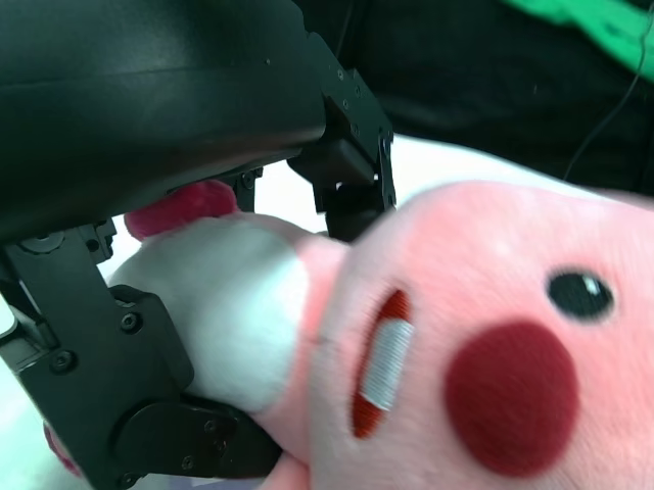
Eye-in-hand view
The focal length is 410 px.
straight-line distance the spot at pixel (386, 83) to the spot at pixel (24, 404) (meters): 0.68
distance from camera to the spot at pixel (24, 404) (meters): 0.18
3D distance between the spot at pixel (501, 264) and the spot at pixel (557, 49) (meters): 0.70
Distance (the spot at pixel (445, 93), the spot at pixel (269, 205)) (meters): 0.50
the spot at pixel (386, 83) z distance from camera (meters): 0.71
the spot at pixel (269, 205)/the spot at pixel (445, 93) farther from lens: spot at pixel (445, 93)
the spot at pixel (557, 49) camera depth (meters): 0.62
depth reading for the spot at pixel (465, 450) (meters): 0.07
